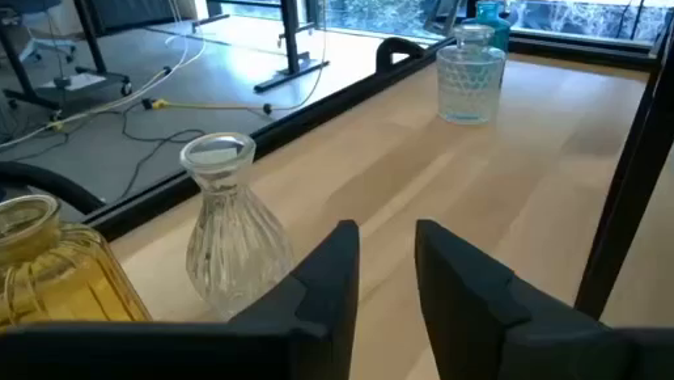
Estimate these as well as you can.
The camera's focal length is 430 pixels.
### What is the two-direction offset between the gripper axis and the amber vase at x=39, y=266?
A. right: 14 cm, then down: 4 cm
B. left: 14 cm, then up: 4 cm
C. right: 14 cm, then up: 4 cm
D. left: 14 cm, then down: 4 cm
D

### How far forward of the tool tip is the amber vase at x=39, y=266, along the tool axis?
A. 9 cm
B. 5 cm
B

